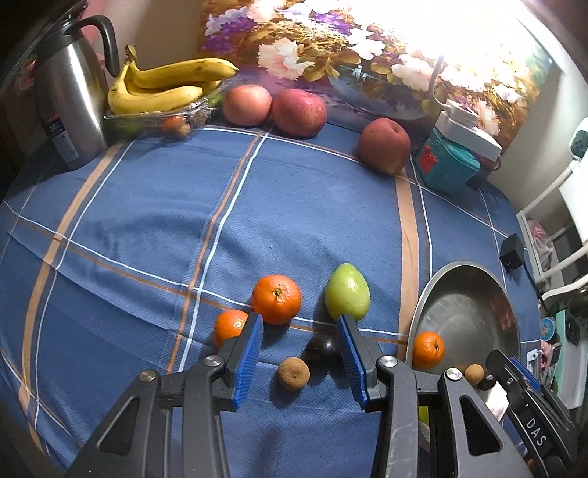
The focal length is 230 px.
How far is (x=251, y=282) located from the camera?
196 millimetres

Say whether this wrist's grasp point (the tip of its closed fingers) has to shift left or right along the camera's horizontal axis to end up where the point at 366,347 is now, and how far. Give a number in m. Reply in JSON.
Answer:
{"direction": "right", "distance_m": 0.029}

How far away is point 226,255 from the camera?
20.2 centimetres

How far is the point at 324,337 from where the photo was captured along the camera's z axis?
0.17 m

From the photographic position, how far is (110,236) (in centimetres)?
18.2

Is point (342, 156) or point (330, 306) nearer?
point (330, 306)

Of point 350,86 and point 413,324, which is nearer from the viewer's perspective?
point 413,324

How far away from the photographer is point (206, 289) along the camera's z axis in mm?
183

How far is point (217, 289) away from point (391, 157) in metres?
0.26

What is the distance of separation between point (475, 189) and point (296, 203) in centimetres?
40.3

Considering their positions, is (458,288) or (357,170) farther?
(357,170)

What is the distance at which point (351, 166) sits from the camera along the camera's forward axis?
27.8 cm

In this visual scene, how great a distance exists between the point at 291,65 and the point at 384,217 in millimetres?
267

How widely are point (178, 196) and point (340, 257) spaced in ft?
0.61

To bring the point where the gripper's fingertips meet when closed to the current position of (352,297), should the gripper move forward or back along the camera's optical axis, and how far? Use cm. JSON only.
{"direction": "forward", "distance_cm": 4.1}

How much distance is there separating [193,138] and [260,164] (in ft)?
0.37

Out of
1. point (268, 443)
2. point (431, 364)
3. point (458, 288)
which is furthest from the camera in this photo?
point (458, 288)

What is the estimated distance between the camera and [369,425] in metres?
0.16

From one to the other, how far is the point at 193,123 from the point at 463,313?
0.44 m

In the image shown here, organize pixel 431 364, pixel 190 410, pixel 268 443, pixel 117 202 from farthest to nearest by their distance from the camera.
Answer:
pixel 117 202 > pixel 431 364 > pixel 268 443 > pixel 190 410

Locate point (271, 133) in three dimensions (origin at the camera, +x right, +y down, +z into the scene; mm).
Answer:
(-36, -177, 282)

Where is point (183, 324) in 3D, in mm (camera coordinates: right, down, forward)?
(-97, 56, 168)

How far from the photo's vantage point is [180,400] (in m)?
0.06

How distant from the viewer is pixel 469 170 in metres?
0.25

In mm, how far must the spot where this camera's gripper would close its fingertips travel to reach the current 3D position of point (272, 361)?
68

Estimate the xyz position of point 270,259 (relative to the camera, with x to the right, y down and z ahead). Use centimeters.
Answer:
(-2.5, 0.0, 20.6)

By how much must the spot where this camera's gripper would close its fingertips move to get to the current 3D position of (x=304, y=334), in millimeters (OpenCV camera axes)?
(6, 30, 55)
